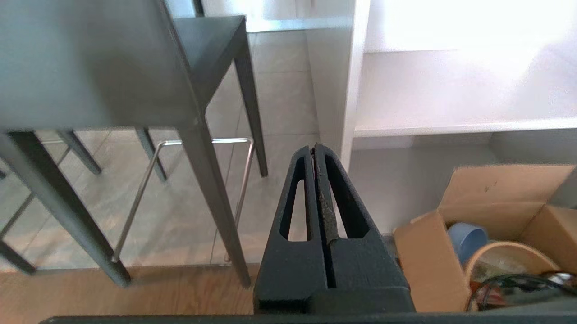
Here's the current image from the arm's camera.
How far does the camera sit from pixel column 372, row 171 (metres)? 0.878 metres
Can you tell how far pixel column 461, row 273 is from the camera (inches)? 21.2 inches
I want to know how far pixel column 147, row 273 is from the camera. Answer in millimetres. 809 millimetres
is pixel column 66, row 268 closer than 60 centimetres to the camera nope
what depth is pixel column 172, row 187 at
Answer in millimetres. 1038 millimetres
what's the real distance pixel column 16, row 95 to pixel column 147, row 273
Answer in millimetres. 581 millimetres
